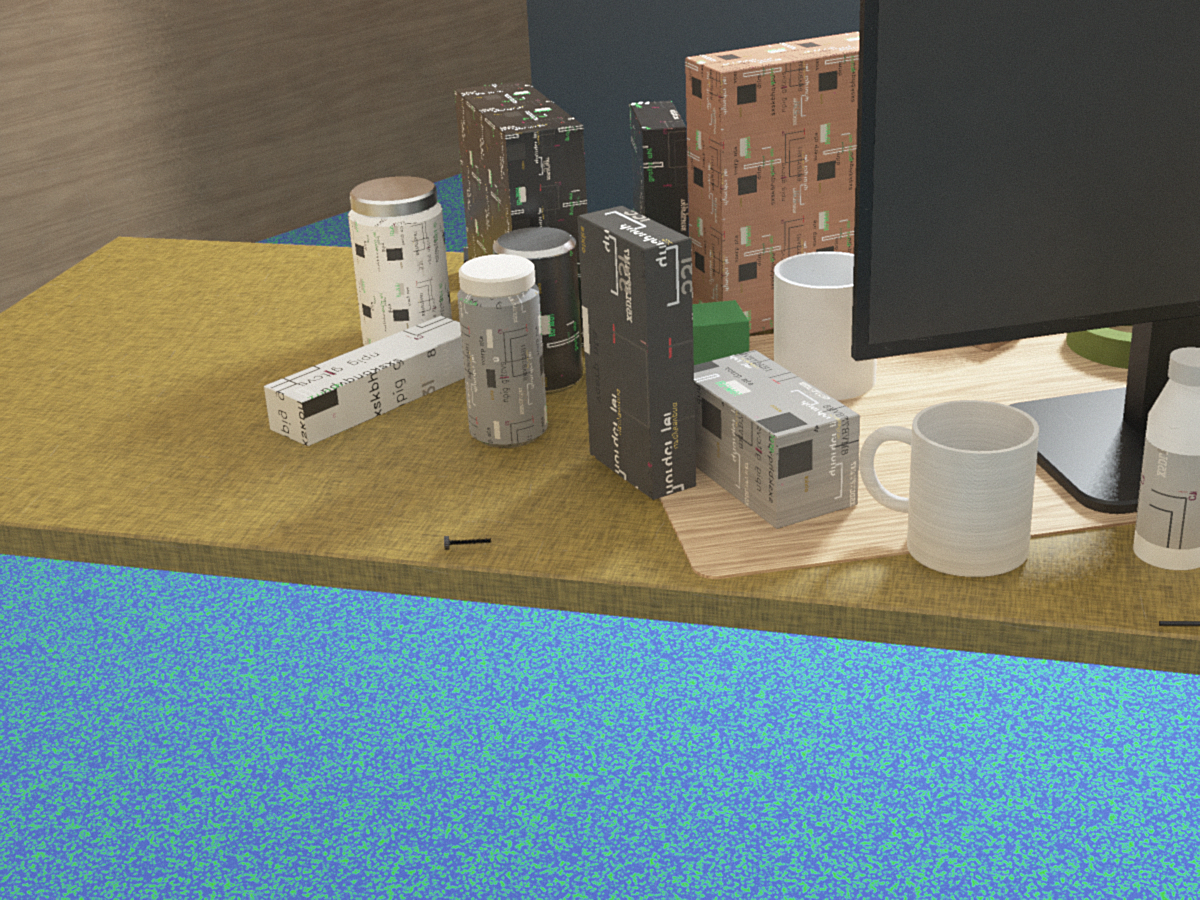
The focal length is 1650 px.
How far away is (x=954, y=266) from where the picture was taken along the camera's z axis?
1.088 m

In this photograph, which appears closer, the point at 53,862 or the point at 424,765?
the point at 53,862

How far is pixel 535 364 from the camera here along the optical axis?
122.3 cm

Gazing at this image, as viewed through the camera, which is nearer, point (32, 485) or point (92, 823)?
point (32, 485)

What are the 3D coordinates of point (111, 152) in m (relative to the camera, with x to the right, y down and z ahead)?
(-0.978, -0.596, 3.299)

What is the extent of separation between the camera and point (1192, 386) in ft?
3.283

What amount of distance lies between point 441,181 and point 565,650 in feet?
6.887

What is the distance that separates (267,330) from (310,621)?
796mm

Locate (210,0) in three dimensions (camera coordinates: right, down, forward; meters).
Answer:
(-0.797, -0.920, 3.373)

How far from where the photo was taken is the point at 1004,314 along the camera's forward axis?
3.649ft

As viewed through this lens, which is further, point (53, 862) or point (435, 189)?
point (53, 862)

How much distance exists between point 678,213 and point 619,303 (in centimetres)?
33.3

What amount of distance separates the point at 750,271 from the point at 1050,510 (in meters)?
0.381

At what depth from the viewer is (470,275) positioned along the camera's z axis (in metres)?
1.192

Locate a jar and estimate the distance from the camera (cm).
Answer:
[502, 350], 120.4 cm

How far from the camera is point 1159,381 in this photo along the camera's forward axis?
3.858ft

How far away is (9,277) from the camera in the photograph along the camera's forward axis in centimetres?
320.8

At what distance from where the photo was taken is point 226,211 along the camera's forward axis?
3.543 m
